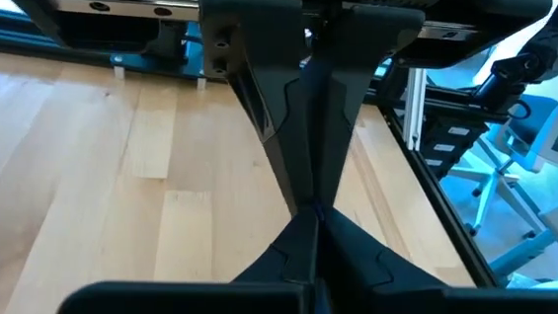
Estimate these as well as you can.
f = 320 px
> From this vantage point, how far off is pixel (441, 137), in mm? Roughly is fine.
616 mm.
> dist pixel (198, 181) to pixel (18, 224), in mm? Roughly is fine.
151 mm.
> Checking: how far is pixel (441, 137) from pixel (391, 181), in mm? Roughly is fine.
269 mm.
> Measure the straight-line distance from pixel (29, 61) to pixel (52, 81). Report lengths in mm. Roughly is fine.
48 mm.
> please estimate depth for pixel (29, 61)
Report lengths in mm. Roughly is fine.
397 mm.
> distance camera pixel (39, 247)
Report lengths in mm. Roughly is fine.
252 mm.
